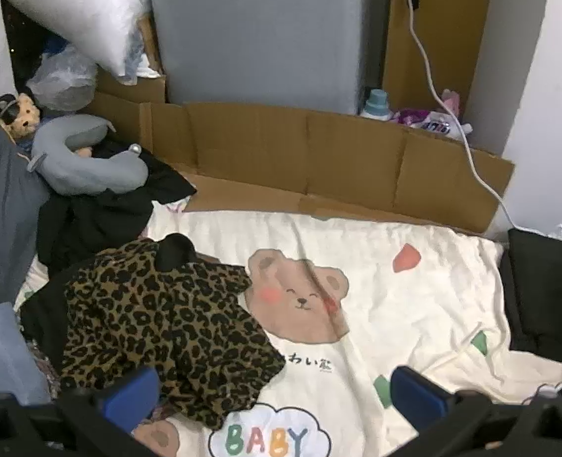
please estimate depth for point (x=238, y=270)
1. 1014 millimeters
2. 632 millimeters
2

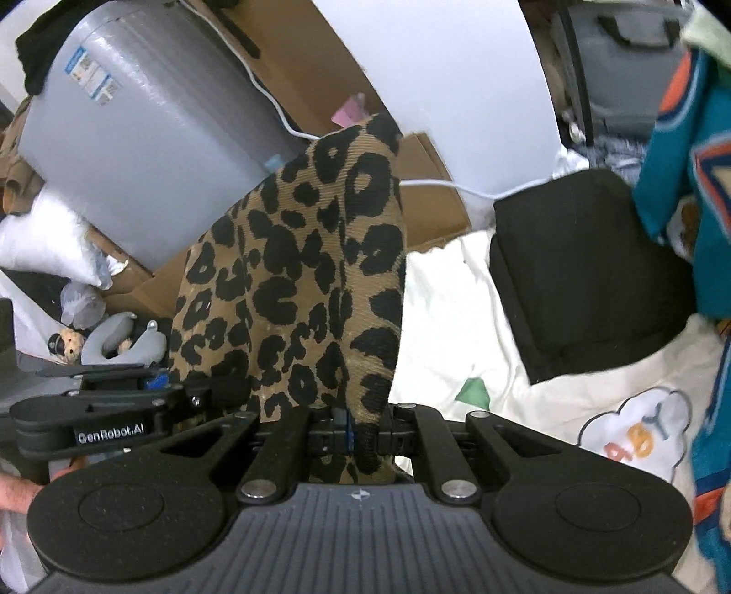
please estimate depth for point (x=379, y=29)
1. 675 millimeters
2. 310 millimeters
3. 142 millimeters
2

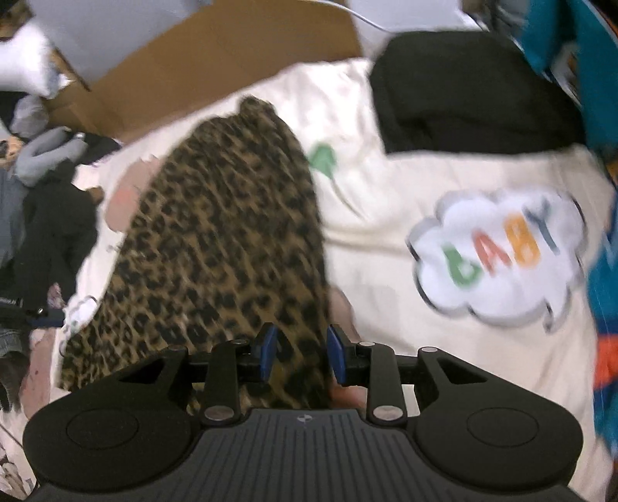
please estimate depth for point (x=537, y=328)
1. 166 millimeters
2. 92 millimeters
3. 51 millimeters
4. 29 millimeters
1

